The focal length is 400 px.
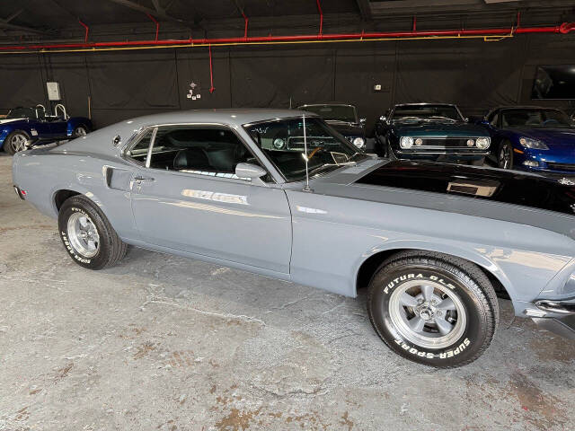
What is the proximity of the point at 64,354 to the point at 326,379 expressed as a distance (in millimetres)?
1601

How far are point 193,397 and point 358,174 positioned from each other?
5.77 feet

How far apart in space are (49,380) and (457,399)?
7.22 ft

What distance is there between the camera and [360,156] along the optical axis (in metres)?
3.39

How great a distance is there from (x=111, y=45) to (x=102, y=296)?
11999 mm

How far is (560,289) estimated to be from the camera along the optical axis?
6.27ft

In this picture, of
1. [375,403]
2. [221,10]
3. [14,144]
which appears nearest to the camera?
[375,403]

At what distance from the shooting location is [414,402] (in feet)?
6.63

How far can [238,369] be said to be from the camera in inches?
90.0

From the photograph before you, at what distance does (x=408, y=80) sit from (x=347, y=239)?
35.1 feet

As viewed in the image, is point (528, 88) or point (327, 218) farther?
point (528, 88)

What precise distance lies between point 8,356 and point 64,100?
15795 millimetres

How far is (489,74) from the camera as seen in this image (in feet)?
36.4

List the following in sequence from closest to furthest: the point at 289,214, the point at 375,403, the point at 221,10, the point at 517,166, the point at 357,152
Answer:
1. the point at 375,403
2. the point at 289,214
3. the point at 357,152
4. the point at 517,166
5. the point at 221,10

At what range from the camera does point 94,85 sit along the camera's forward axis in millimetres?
14820

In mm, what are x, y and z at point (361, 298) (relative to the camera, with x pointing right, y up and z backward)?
(581, -652, -3111)

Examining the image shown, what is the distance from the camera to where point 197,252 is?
9.62 feet

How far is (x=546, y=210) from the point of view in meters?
2.13

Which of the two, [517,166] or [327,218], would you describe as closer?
[327,218]

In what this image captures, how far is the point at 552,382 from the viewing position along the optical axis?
85.0 inches

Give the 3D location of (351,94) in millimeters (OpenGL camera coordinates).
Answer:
(1989, 3742, -12289)

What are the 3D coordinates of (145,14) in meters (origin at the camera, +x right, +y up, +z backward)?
(-4.63, 6.57, -12.99)

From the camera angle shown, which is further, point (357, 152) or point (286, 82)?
point (286, 82)
